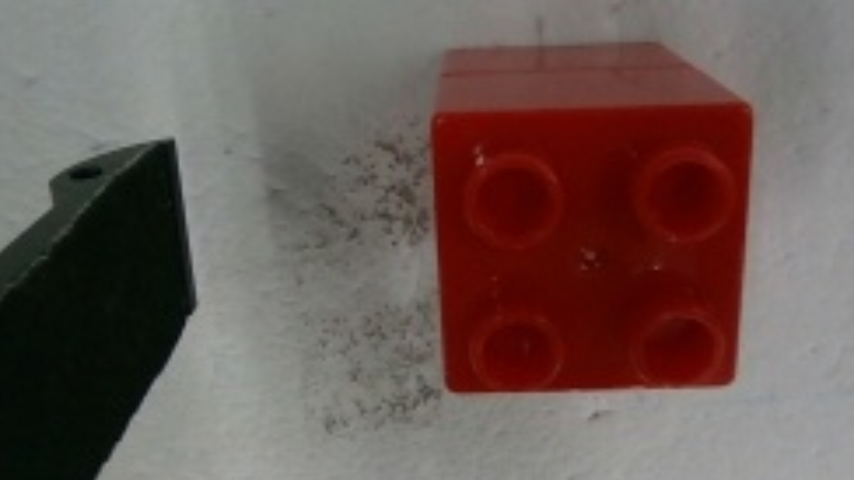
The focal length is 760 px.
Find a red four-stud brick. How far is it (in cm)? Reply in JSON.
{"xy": [586, 243], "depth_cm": 7.5}
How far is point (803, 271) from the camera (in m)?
0.120
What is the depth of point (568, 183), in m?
0.074
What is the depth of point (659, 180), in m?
0.073
